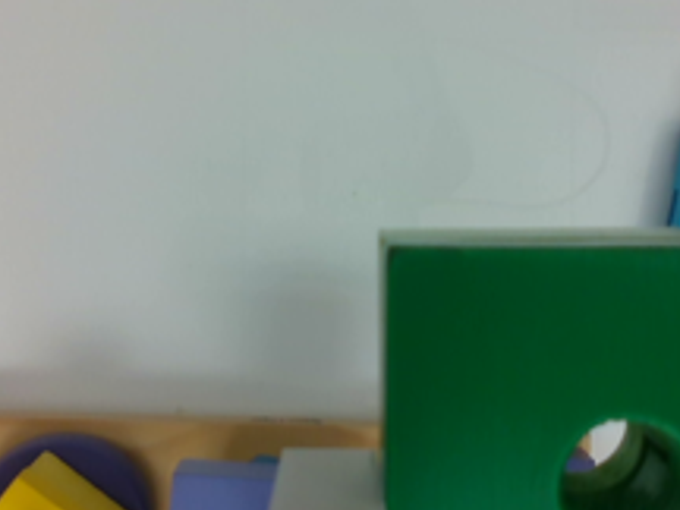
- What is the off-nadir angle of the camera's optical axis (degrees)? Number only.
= 4
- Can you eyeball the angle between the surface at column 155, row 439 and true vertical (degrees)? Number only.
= 70
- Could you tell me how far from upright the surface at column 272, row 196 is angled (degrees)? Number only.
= 90
